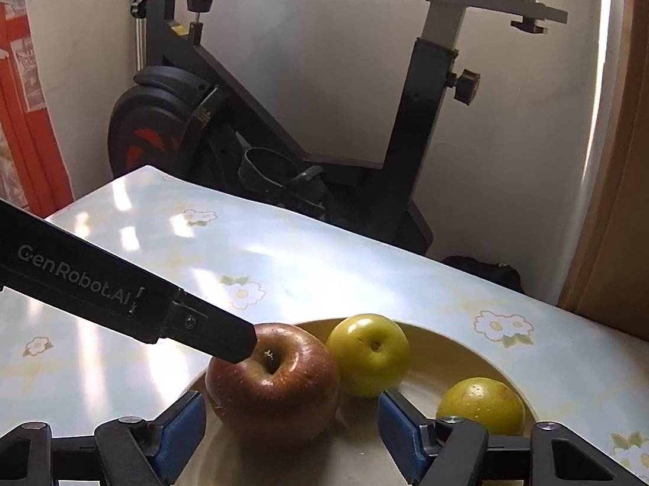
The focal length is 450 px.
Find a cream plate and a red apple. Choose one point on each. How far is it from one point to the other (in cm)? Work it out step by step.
Cream plate: at (347, 475), depth ~ 21.3 cm
Red apple: at (277, 400), depth ~ 19.5 cm
Gap in the image plane ~ 5.7 cm
Depth gap = 21.3 - 19.5 = 1.8 cm
Straight-line distance = sqrt(gap in the image plane**2 + depth gap**2) = sqrt(5.7**2 + 1.8**2) = 6.0 cm
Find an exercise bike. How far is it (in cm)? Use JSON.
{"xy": [185, 119], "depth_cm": 87.6}
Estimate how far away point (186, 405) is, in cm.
11.8
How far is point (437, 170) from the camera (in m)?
0.953
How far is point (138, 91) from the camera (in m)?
0.901
